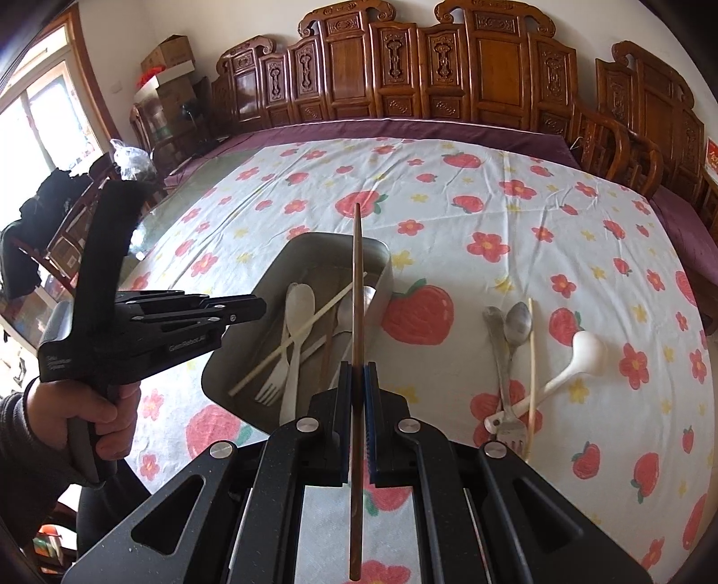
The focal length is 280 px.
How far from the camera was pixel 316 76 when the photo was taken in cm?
105.1

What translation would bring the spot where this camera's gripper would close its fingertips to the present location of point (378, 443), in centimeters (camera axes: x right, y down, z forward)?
(0.5, 0.5, -5.5)

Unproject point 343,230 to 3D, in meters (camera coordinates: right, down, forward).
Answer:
(-0.019, -0.104, 0.386)

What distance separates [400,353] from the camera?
258mm

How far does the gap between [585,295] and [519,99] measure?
1.048 m

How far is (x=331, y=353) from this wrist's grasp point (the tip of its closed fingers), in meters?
0.142

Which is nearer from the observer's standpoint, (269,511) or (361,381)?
(269,511)

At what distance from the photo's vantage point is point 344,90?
1.064 meters

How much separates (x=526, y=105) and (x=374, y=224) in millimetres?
1044

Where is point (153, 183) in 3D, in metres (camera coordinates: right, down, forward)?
(-1.331, -0.779, 1.311)

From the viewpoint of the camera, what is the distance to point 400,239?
13.95 inches

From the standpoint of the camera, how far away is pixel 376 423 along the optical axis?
82 mm

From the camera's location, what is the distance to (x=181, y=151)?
1.299 m

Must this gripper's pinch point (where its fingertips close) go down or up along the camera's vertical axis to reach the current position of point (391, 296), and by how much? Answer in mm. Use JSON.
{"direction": "up", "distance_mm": 44}

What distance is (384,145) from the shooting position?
0.567 metres

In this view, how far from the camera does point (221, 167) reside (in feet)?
2.386

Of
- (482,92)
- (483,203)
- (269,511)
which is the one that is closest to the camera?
(269,511)

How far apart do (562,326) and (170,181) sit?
5.869 feet

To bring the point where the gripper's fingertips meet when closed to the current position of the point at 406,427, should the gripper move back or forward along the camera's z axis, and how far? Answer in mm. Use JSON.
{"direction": "back", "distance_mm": 51}

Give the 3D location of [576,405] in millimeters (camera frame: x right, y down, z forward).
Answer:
(205, 96, 185)

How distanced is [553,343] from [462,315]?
4.14 inches

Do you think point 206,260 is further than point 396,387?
Yes

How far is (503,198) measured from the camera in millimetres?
379

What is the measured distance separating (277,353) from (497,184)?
1.431 feet

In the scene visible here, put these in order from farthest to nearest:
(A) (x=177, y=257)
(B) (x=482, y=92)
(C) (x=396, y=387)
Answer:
(B) (x=482, y=92) > (A) (x=177, y=257) > (C) (x=396, y=387)

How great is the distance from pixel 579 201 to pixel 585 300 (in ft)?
0.805

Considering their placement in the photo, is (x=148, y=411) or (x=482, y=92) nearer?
(x=148, y=411)
